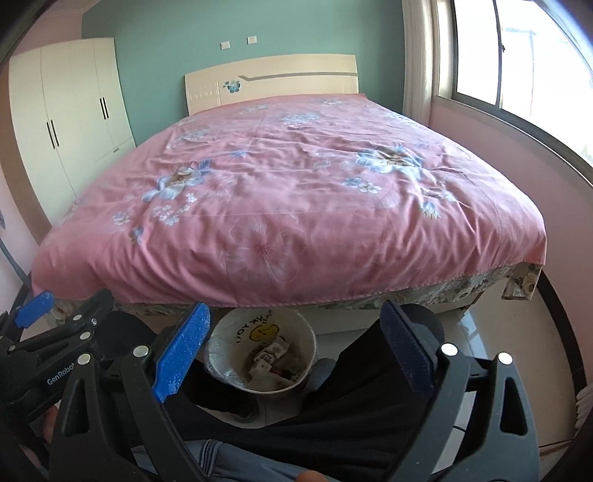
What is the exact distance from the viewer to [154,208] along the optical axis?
18.06 inches

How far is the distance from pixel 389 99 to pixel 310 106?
4.126ft

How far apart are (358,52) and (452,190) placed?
2167 mm

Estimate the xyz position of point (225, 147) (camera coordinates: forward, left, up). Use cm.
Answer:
(75.8, 25.1, 35.2)

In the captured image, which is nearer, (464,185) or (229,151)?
(464,185)

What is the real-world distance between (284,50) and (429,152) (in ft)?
6.459

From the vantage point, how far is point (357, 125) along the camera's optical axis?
89.0cm

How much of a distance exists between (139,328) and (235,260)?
25.2cm

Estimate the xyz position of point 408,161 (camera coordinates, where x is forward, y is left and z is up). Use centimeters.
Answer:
(57.2, -33.2, 23.6)

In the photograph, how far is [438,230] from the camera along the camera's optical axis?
376mm

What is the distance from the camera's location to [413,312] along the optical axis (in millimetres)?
309

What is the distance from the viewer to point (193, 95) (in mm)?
1812

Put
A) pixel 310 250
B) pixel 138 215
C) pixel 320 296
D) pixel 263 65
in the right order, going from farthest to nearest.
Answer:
pixel 263 65
pixel 138 215
pixel 320 296
pixel 310 250

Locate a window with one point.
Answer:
(519, 66)

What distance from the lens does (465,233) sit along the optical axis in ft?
1.218

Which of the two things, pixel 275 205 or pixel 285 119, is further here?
pixel 285 119

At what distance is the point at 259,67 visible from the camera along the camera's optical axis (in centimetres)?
172.0

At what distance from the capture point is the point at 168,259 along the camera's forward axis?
383mm
